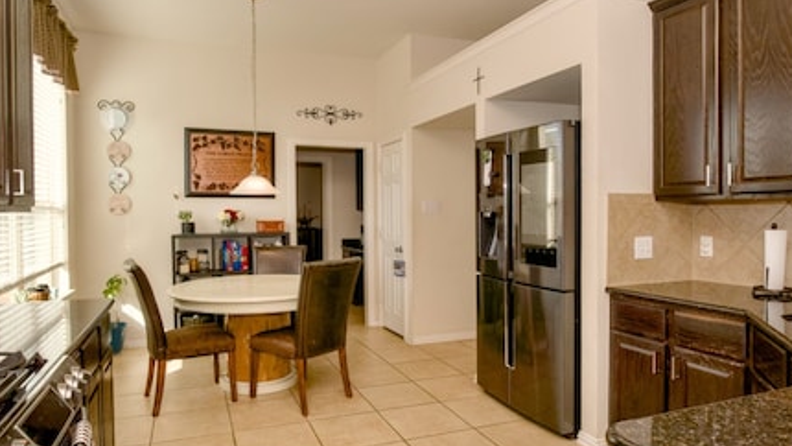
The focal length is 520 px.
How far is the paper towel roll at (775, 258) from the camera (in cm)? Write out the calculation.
Edge pixels: (775, 225), (775, 291)
Physical size ≈ 30.7 cm
Size in pixels = 291 - 225 = 66 px
Distance from the camera = focal length · physical size / size in pixels = 520 · 30.7 / 66 = 241.9 cm
